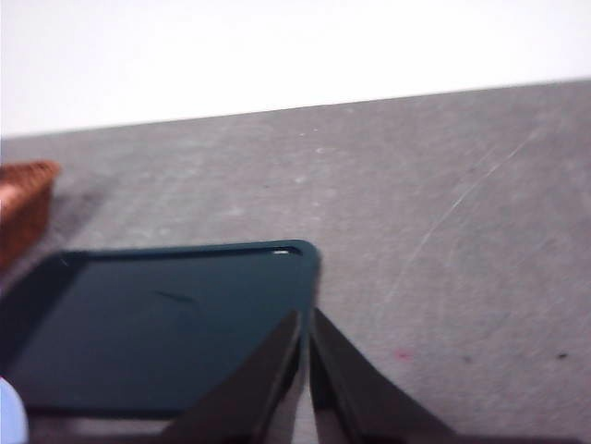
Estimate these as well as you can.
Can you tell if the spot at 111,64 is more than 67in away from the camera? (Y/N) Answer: N.
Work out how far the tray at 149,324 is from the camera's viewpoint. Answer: 12.3in.
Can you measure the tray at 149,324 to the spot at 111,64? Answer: 22.6in.
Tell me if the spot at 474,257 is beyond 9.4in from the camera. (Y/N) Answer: Y.
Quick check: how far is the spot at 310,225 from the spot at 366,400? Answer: 12.9in.
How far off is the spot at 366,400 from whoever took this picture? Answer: 2.9in.
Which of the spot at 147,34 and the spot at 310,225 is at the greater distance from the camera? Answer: The spot at 147,34.
